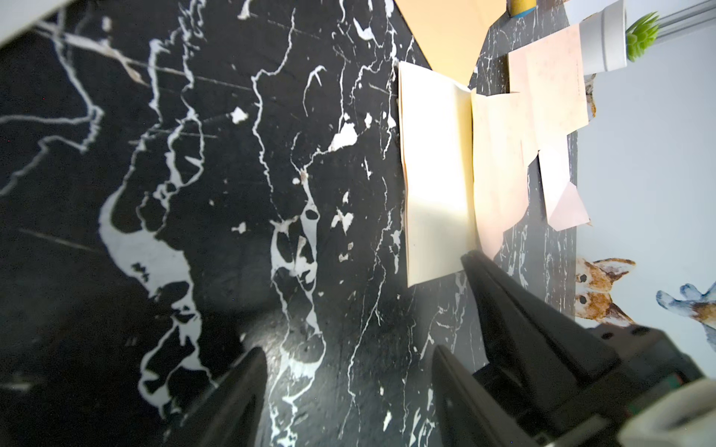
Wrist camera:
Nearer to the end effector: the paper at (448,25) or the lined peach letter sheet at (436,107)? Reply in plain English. Go with the lined peach letter sheet.
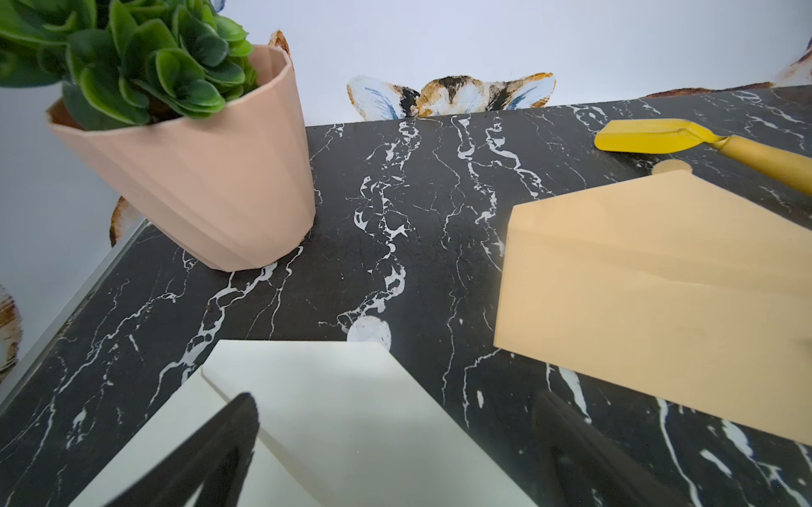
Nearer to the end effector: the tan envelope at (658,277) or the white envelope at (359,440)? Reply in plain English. Go with the white envelope.
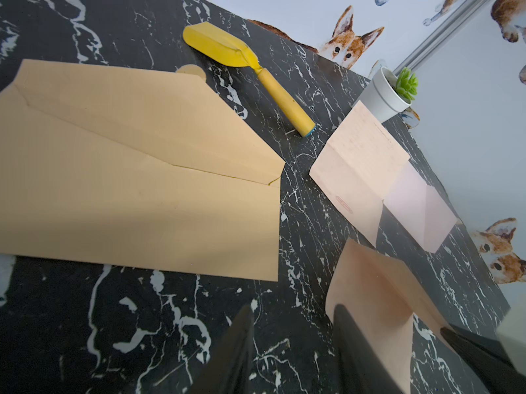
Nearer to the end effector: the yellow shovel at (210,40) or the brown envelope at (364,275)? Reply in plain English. Go with the brown envelope.
